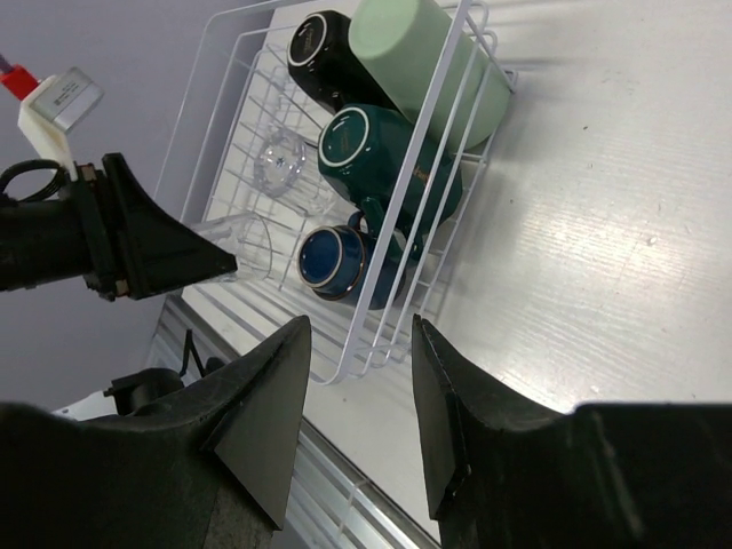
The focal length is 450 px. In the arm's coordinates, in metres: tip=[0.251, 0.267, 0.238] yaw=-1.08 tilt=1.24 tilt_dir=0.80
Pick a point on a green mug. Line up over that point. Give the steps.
Green mug: pixel (364, 142)
Going straight down, the gripper lands at: (589, 358)
Error right in the picture ≈ -0.093 m
Error up in the picture ≈ 0.146 m
Picture right, in the arm's axes = (cos(yaw), sin(yaw)) = (cos(-1.08), sin(-1.08)) = (0.471, -0.882)
Picture up, in the arm's axes = (-sin(yaw), cos(yaw)) = (0.882, 0.471)
Move = error right · picture right + error up · picture up = -0.093 · (0.471, -0.882) + 0.146 · (0.882, 0.471) = (0.085, 0.151) m
New position = tip + move = (0.251, 0.267) + (0.085, 0.151) = (0.336, 0.418) m
Distance to move = √(0.085² + 0.151²) = 0.173 m
Lined up before moving (within 0.02 m)? 0.173 ≥ 0.02, so no
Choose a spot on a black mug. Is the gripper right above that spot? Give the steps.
Black mug: pixel (324, 65)
Going straight down, the gripper lands at: (589, 358)
Error right in the picture ≈ -0.145 m
Error up in the picture ≈ 0.241 m
Picture right, in the arm's axes = (cos(yaw), sin(yaw)) = (cos(-1.08), sin(-1.08)) = (0.471, -0.882)
Picture up, in the arm's axes = (-sin(yaw), cos(yaw)) = (0.882, 0.471)
Move = error right · picture right + error up · picture up = -0.145 · (0.471, -0.882) + 0.241 · (0.882, 0.471) = (0.144, 0.241) m
New position = tip + move = (0.251, 0.267) + (0.144, 0.241) = (0.395, 0.508) m
Distance to move = √(0.144² + 0.241²) = 0.281 m
Lined up (within 0.02 m)? 0.281 ≥ 0.02, so no
